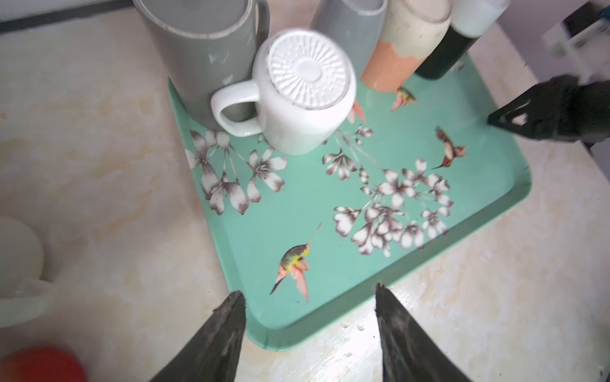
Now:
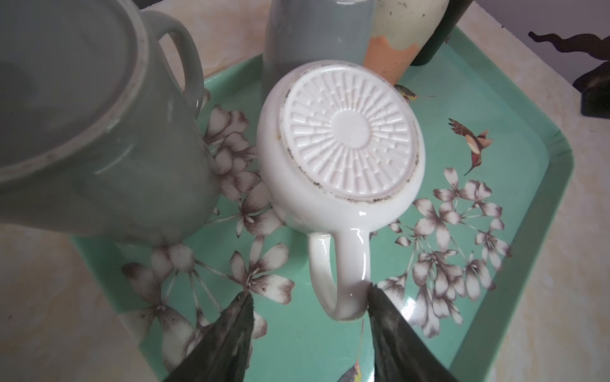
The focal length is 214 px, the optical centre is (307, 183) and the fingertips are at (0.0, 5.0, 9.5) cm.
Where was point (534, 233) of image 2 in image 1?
[470, 226]
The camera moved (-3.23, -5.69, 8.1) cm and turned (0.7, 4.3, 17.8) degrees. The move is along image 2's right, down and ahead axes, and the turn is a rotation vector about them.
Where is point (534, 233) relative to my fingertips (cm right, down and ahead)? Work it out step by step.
In image 1: (470, 226)
Lens distortion: small
Without the rotation = (470, 226) rotated by (-0.7, -4.3, -17.8) degrees = (452, 179)
Parallax in x = 452 − 534 = -82 px
Pixels from centre = 452 − 307 = 145 px
Depth = (focal length × move right − pixels from centre × move ahead) / parallax = (214 × (-3.23) − 145 × 8.1) / (-82) = (-691.22 − 1174.5) / (-82) = -1865.72 / (-82) = 22.8 cm
Right of the camera ≈ 24.2 cm
Down from the camera ≈ 5.1 cm
Offset = (right, down, depth) − fingertips = (24.2, 5.1, 22.8) − (0.0, 5.0, 9.5) = (24.2, 0.1, 13.3) cm
Is that point where the fingertips would close? no
